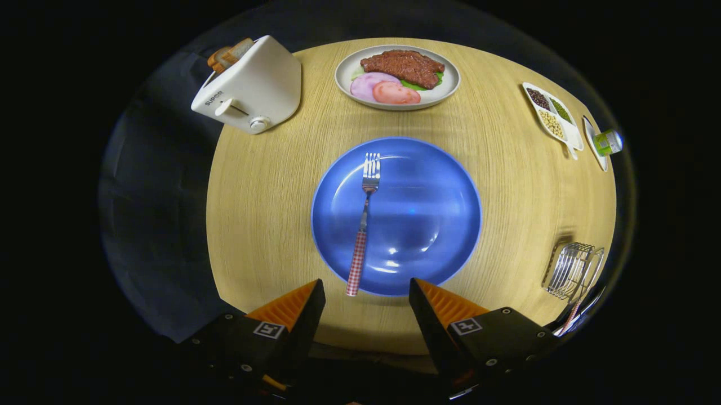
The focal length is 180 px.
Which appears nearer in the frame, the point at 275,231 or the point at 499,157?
the point at 499,157

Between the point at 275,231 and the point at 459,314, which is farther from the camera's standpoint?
the point at 275,231

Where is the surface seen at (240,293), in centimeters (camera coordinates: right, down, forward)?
(-28.3, 21.8, 30.8)

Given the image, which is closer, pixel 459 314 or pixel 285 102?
pixel 459 314

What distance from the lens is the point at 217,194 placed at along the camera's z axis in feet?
0.993

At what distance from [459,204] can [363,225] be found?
123 millimetres

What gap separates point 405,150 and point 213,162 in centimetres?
41.2

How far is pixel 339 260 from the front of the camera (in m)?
0.234

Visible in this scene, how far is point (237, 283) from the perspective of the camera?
307mm

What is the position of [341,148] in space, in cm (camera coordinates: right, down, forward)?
(-3.4, -10.1, 24.8)

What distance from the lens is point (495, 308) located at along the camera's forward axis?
0.203 metres

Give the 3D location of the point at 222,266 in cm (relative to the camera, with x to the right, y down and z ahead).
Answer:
(-33.1, 15.1, 31.5)

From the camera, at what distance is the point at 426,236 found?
22.0cm

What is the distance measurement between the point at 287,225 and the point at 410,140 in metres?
0.223

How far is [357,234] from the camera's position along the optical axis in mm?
218

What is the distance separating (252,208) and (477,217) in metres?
0.341

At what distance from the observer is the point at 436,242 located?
0.216m

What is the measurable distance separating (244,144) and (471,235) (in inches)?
16.28

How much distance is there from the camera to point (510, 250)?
0.658 feet

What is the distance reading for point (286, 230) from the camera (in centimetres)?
26.9

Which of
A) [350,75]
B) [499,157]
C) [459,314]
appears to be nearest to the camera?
[459,314]

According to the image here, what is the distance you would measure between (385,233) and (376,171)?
0.297 feet

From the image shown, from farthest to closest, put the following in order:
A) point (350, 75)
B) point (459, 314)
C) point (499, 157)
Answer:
point (350, 75)
point (499, 157)
point (459, 314)
